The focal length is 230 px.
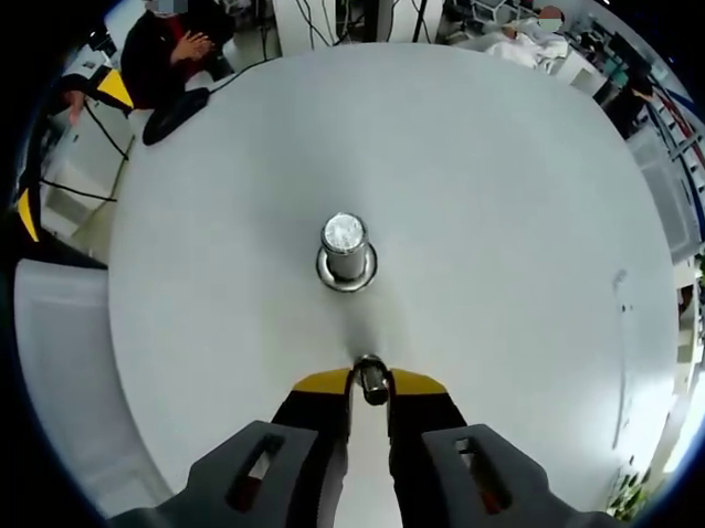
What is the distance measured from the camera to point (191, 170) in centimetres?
17.7

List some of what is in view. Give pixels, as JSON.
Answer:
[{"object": "small upright bolt", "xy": [371, 378]}]

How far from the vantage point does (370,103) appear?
0.19 m

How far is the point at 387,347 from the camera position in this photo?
13.9 centimetres

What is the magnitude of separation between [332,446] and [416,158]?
19.2 cm

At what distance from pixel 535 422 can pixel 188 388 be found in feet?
0.93

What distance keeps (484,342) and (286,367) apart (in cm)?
13.4

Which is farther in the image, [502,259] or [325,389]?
[502,259]

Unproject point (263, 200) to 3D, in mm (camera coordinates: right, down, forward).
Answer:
(-67, -48, 165)

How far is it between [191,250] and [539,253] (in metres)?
0.29

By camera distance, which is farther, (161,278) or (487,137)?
(487,137)

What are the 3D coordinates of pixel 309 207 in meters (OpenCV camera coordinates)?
(-0.030, -0.041, 0.163)

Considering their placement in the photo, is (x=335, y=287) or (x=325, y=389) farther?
(x=335, y=287)

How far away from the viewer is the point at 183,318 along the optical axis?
0.472ft

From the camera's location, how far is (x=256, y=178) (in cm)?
17.0

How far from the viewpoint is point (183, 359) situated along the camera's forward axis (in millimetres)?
136

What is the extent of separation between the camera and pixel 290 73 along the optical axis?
210 millimetres

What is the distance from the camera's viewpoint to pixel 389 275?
150mm
